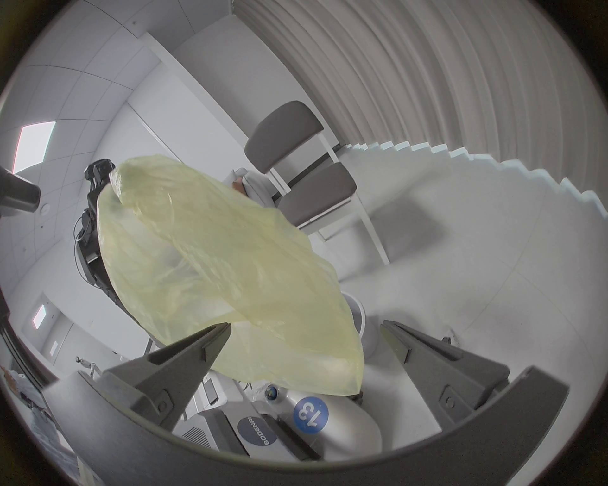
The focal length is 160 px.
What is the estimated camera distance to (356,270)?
2.681 feet

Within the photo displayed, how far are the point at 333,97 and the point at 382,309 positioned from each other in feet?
7.221

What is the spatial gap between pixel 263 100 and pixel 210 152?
1051mm

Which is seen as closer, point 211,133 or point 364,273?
point 364,273

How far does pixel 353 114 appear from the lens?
59.18 inches

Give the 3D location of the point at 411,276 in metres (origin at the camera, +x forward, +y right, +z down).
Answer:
(0.611, 0.454, 0.141)

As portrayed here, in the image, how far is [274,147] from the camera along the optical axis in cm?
71.9

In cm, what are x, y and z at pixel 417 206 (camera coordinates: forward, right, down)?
(80.9, 64.4, -20.9)

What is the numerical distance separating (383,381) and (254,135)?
115.8 centimetres

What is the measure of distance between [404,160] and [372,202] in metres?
0.560

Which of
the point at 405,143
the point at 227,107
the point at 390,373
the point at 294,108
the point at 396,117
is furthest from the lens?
the point at 227,107

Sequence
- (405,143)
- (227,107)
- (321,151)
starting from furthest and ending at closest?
(321,151), (227,107), (405,143)

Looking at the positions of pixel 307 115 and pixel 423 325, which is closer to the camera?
pixel 423 325

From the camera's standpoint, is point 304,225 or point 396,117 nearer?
point 304,225

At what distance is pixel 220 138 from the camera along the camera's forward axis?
186.8cm

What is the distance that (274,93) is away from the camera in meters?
1.791

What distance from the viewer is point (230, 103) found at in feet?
5.635

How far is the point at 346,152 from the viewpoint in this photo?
85.47 inches

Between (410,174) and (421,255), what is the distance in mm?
712

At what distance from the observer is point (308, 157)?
2.358 metres

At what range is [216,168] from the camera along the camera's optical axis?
207.6 cm

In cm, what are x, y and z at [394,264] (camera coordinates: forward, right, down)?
(69.9, 41.9, 10.0)

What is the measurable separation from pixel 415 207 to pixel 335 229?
0.542 metres
